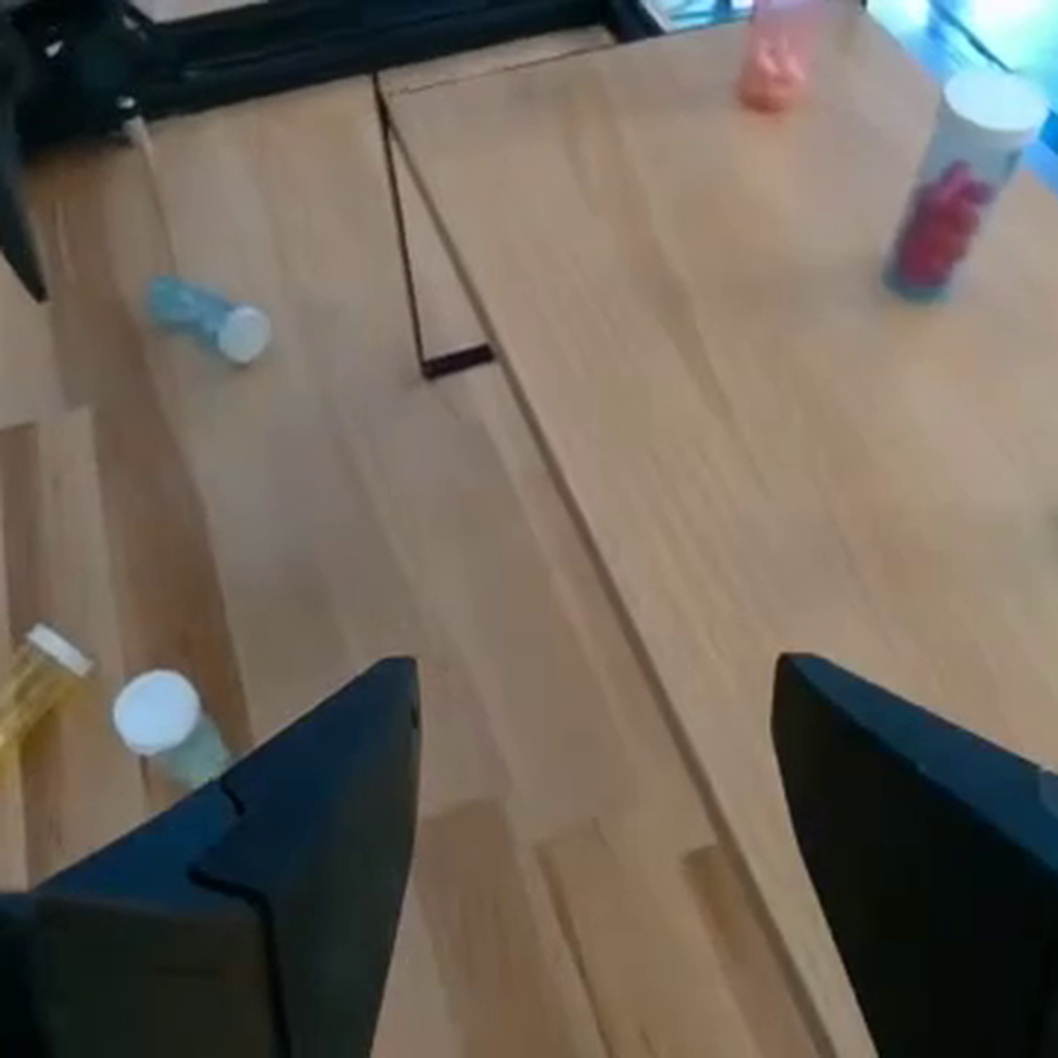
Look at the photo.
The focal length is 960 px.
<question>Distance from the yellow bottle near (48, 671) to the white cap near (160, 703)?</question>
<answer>8.8 centimeters</answer>
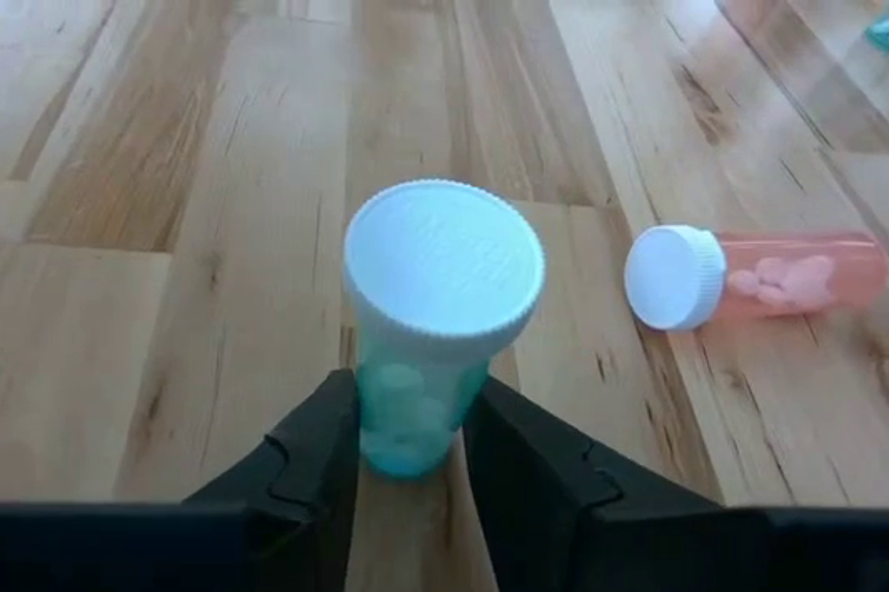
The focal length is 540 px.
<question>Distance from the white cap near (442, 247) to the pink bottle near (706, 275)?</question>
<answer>8.9 centimeters</answer>
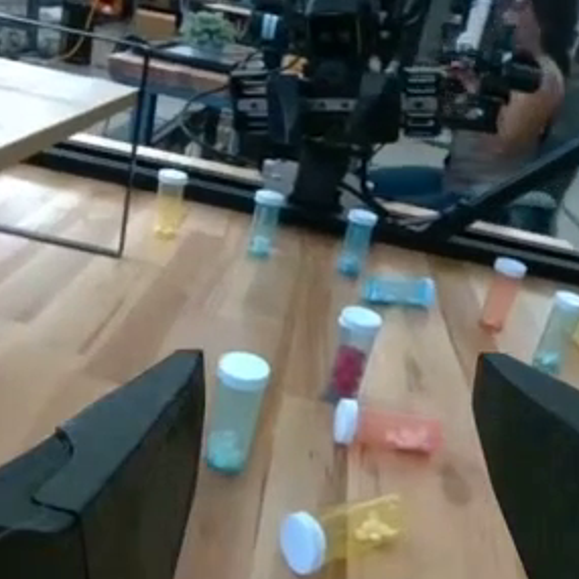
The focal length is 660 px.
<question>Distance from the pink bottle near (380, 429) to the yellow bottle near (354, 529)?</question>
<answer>9.4 centimeters</answer>
